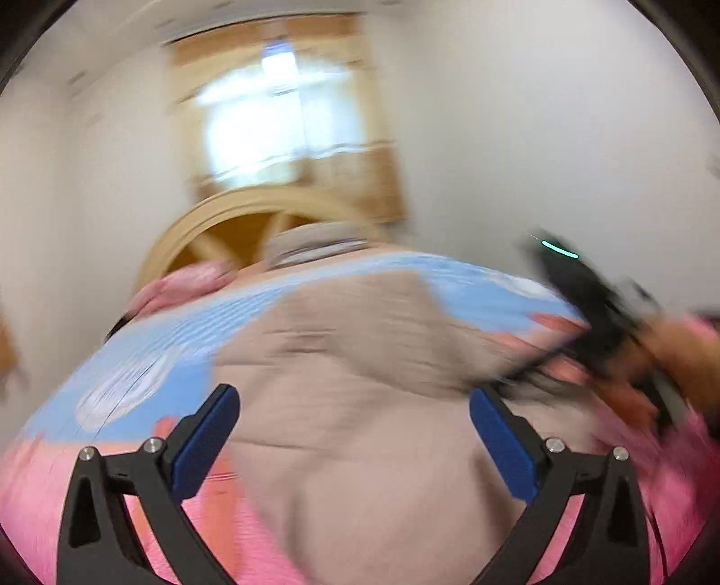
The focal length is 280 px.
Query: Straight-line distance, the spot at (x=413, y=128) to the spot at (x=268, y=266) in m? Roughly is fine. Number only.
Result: 1.4
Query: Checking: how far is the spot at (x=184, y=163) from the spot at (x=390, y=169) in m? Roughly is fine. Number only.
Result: 1.4
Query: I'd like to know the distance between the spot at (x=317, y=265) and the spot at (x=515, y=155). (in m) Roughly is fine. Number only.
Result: 1.3
